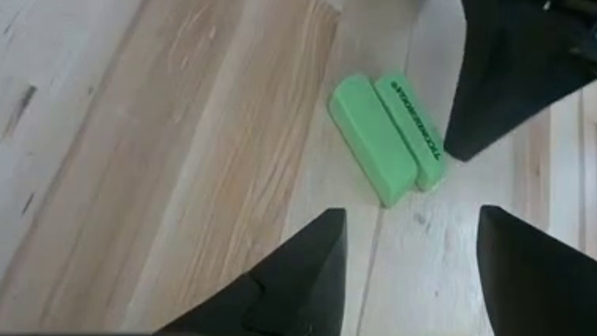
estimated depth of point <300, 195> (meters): 0.21
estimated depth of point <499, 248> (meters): 0.09
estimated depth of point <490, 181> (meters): 0.28
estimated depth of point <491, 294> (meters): 0.09
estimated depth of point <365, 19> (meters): 0.25
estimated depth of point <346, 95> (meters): 0.22
